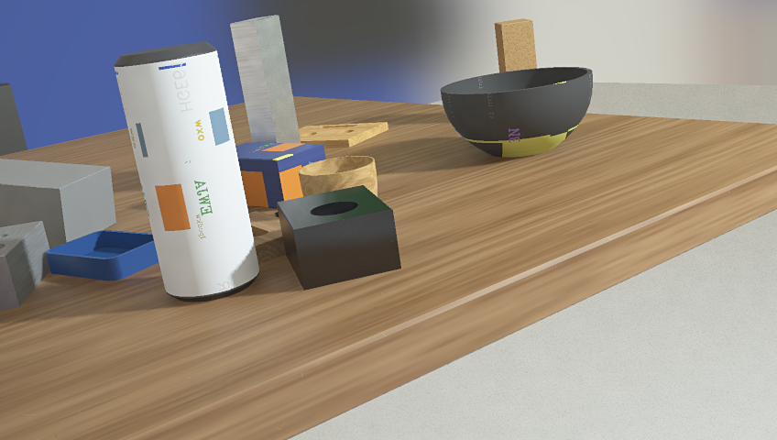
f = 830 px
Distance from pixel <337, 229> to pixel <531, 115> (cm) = 25
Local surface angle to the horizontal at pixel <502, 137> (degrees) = 54
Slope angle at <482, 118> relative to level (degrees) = 75
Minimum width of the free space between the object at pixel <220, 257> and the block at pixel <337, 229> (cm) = 2
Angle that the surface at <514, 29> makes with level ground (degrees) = 90
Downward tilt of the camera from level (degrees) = 16
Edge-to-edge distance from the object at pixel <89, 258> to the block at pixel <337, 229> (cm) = 9
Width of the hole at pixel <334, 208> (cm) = 3
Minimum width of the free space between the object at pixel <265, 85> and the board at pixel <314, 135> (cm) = 6
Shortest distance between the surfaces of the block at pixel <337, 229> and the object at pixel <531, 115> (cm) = 17
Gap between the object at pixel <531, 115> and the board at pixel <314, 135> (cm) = 14
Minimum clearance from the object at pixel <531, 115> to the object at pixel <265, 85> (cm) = 14
